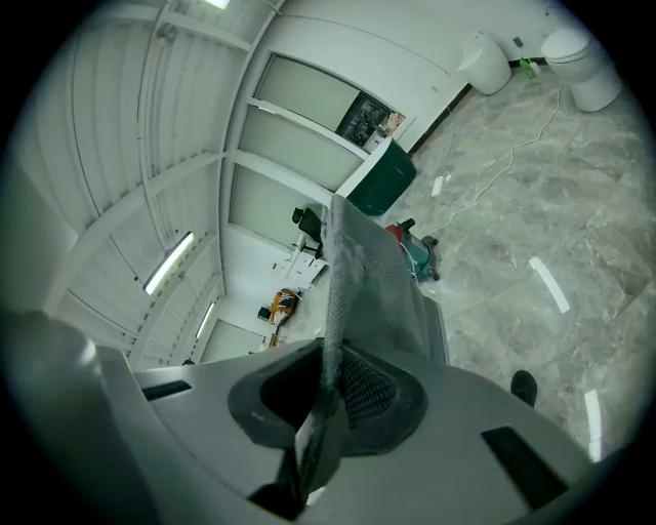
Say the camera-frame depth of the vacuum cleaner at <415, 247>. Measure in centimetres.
94.2 cm
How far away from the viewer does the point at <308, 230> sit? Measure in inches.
115.5 in
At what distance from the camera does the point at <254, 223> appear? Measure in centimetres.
334.9 cm
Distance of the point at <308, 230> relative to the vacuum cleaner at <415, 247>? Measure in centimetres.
229.7 cm
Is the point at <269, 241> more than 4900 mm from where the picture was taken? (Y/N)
N
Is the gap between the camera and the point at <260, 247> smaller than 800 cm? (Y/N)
Y
